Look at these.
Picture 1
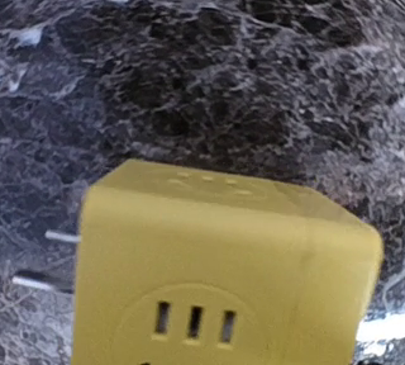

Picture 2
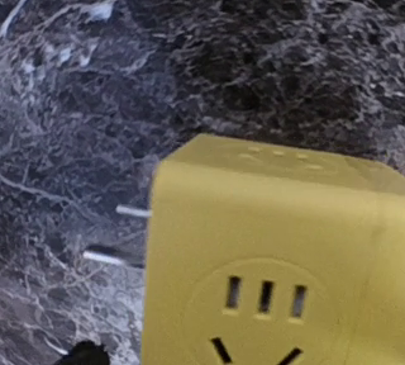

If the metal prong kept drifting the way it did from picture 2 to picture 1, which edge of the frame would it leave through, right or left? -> Left.
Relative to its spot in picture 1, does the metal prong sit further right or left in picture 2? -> Right.
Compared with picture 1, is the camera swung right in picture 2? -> No.
